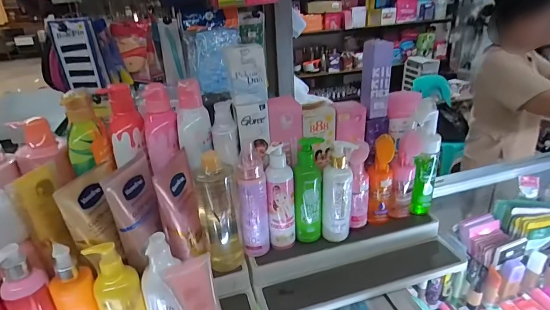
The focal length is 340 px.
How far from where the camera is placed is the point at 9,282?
0.43 metres

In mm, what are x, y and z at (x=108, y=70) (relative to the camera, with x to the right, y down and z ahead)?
(-391, -198, 807)

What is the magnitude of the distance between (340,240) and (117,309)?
365 mm

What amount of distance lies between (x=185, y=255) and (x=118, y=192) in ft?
0.47

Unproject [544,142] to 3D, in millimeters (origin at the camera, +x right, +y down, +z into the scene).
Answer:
(1676, -78, 2143)

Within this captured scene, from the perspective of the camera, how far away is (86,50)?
0.76 meters

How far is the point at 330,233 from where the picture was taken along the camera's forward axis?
1.996ft

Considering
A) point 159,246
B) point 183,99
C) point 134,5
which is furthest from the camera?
point 134,5

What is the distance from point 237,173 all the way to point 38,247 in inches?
11.43

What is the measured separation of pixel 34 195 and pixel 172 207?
0.581 feet

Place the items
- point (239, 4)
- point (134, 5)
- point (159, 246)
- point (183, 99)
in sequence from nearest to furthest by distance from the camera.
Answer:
point (159, 246)
point (183, 99)
point (239, 4)
point (134, 5)

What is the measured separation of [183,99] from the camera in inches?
20.65

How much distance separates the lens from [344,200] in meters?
0.58

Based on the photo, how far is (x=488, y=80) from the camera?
1293 millimetres

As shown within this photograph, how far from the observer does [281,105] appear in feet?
1.83

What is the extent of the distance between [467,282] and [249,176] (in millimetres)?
631

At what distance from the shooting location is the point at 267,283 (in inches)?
22.77

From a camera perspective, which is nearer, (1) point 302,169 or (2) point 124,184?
(2) point 124,184

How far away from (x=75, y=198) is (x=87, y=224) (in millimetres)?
40

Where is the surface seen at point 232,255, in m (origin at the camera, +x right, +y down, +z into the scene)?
(-0.072, 0.168, 0.578)

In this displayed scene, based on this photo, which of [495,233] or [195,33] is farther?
[495,233]

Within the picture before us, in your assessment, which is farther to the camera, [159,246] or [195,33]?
[195,33]

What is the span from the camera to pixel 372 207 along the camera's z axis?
640 mm
